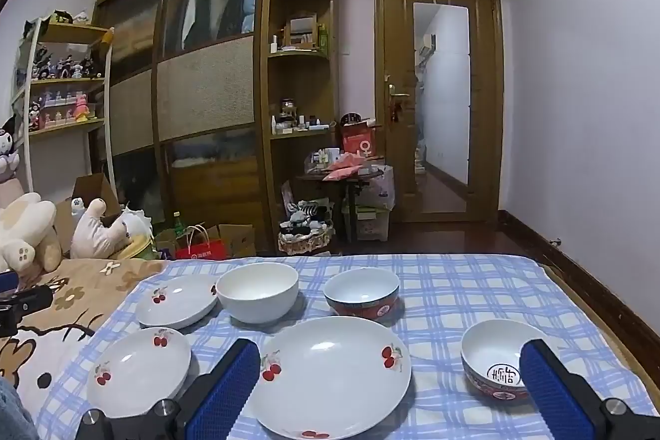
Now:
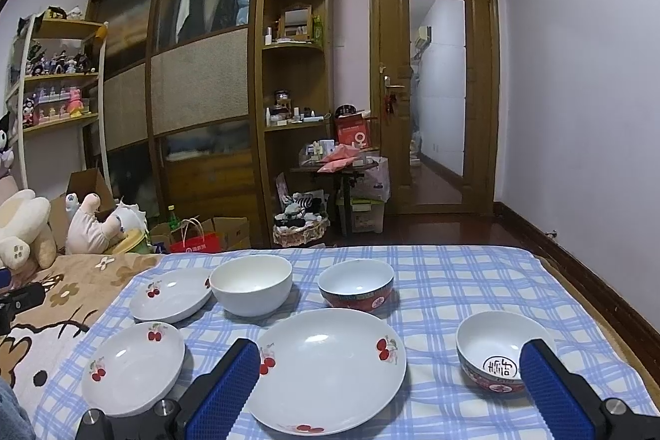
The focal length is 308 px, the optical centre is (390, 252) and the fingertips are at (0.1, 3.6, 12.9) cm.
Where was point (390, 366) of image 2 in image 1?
[395, 374]
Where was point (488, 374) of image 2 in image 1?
[492, 382]
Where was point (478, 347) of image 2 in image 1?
[483, 354]
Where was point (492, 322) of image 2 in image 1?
[496, 330]
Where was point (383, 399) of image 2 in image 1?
[388, 406]
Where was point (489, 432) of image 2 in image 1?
[492, 439]
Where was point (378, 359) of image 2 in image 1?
[383, 366]
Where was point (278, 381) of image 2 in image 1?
[284, 388]
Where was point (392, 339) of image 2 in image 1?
[397, 346]
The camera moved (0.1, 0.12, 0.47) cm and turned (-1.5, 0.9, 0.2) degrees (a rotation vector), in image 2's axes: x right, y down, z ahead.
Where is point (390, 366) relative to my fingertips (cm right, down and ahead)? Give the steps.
Match in image 1: (395, 374)
Lens distortion: small
With the camera's turn undone = (395, 374) rotated by (1.5, -0.9, -0.2) degrees = (391, 365)
Shift in x = 391 - 390 = 1 px, too small to triangulate
Depth: about 32.1 cm
Right of the camera: about 0.0 cm
Down from the camera: about 12.5 cm
Offset = (right, down, depth) - fingertips = (0.0, 12.5, 32.1) - (0.1, 3.6, 12.9) = (-0.1, 8.9, 19.2) cm
Between the fingers? no
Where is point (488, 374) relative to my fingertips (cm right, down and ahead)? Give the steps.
Match in image 1: (492, 382)
Lens distortion: too large to triangulate
Depth: about 26.1 cm
Right of the camera: about 9.2 cm
Down from the camera: about 11.5 cm
Offset = (right, down, depth) - fingertips = (9.2, 11.5, 26.1) - (0.1, 3.6, 12.9) = (9.1, 7.9, 13.2) cm
Between the fingers? no
